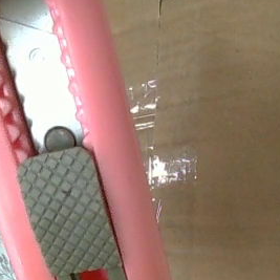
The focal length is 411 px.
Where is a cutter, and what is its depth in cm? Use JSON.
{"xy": [77, 239], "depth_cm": 7.3}
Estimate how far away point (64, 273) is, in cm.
7.5
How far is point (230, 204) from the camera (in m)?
0.175
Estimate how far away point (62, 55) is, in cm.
6.3
